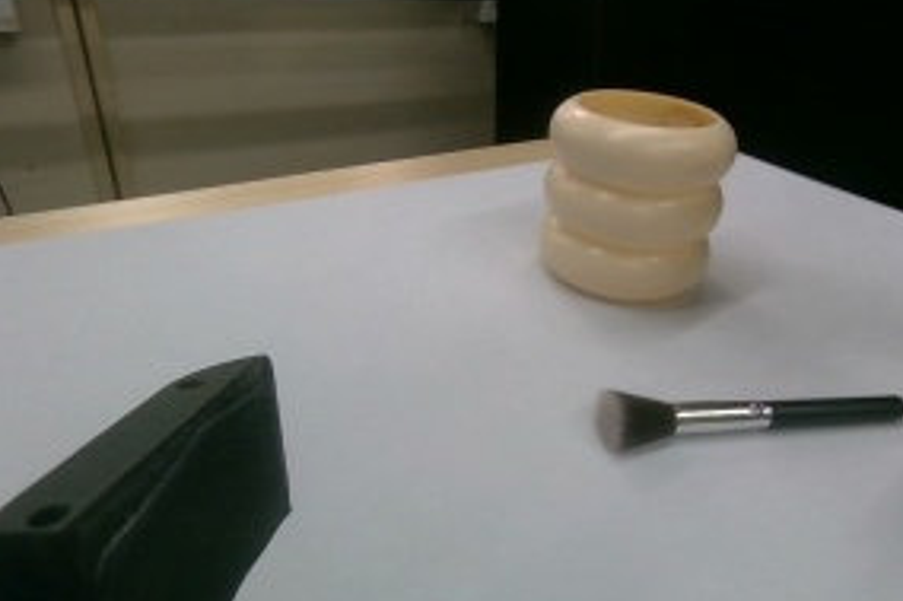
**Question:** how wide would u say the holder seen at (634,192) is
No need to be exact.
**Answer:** I'd say 9 centimetres.

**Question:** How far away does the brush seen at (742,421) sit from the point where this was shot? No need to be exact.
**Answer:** That's 29 centimetres.

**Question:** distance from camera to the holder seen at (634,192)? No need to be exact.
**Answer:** 35 centimetres.

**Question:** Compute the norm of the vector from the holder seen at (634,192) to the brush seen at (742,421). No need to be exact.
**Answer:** I'd say 13 centimetres.

